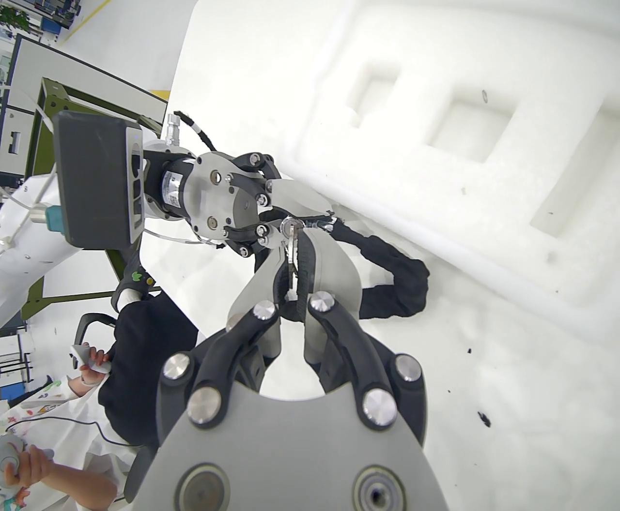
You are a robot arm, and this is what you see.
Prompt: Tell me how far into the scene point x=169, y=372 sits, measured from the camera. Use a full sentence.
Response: Judging by eye, point x=169, y=372 is 6.8cm from the camera.

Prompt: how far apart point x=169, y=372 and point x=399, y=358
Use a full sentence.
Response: The straight-line distance between point x=169, y=372 and point x=399, y=358 is 7.1cm.

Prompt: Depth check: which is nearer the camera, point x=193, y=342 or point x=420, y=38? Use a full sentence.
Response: Weighing point x=193, y=342 against point x=420, y=38 for camera distance, the nearer is point x=420, y=38.

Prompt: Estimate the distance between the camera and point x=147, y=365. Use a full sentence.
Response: The distance from the camera to point x=147, y=365 is 51.5cm.

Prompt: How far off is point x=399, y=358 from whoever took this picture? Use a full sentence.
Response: Judging by eye, point x=399, y=358 is 7.1cm from the camera.

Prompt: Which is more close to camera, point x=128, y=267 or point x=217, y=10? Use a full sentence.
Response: Point x=128, y=267 and point x=217, y=10 differ in depth, and the closer of them is point x=217, y=10.

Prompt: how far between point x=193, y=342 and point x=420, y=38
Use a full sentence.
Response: The actual distance between point x=193, y=342 and point x=420, y=38 is close to 77.6cm.

